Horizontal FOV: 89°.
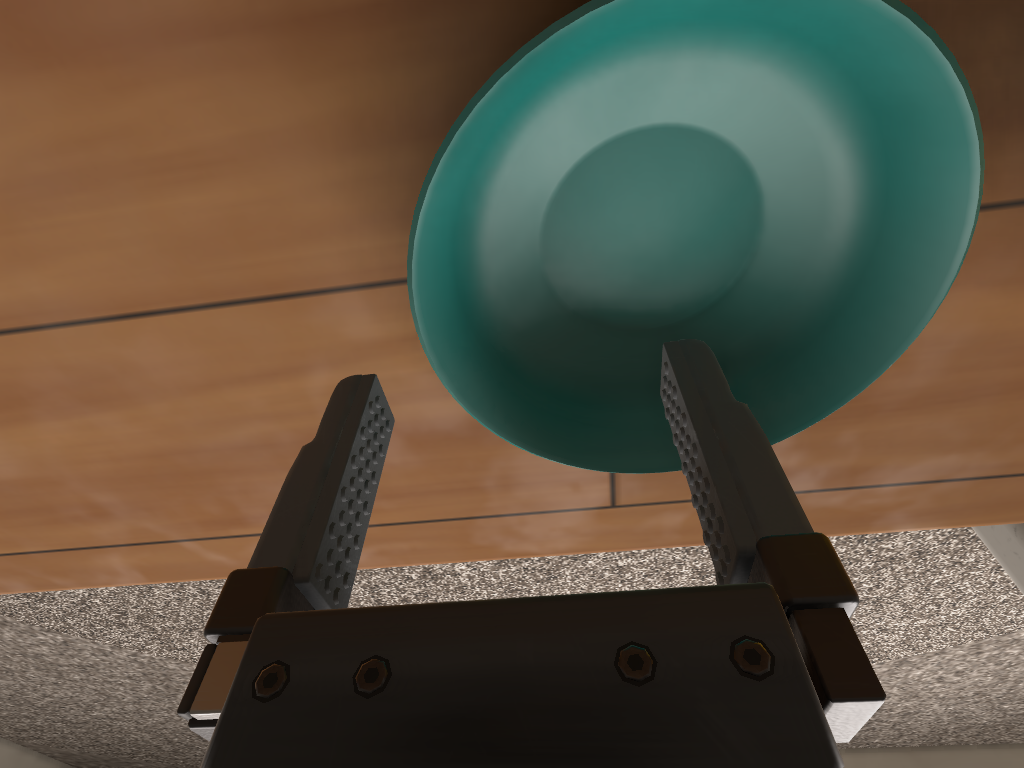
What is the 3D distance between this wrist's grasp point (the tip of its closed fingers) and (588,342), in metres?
0.064

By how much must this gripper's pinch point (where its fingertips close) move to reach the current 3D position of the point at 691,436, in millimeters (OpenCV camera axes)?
(33, 11, -28)

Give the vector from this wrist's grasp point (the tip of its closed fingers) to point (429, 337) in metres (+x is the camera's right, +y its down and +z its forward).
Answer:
(-0.025, -0.013, 0.015)

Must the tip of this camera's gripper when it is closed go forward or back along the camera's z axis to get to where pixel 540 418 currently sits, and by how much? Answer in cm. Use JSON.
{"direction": "forward", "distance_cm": 5.0}

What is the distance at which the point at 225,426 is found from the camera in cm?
23.1

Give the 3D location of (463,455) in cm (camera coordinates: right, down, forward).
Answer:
(-2.3, 3.3, 24.2)

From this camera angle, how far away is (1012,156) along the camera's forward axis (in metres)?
0.153

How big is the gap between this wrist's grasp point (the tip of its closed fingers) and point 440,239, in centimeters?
4.4

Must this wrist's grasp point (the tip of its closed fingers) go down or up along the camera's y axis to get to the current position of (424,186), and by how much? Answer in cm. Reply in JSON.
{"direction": "up", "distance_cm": 4.4}

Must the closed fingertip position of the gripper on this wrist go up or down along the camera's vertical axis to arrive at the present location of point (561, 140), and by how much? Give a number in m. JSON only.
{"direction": "up", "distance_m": 0.066}

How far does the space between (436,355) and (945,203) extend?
132mm

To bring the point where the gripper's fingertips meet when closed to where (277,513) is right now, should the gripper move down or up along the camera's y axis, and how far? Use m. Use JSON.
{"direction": "down", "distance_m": 0.025}

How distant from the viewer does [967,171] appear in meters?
0.115

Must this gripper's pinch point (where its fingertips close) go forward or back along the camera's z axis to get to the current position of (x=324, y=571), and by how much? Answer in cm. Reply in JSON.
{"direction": "back", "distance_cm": 3.9}

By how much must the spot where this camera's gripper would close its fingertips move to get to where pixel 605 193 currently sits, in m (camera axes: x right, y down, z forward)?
(0.026, -0.056, 0.024)

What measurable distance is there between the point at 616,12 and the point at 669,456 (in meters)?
0.131

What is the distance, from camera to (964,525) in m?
0.274

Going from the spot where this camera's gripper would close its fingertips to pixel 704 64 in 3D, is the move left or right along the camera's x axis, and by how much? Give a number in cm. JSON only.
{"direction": "right", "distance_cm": 4.5}

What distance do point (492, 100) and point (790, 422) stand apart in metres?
0.133

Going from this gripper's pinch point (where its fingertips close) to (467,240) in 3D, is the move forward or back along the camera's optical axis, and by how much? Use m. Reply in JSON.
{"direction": "forward", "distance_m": 0.023}
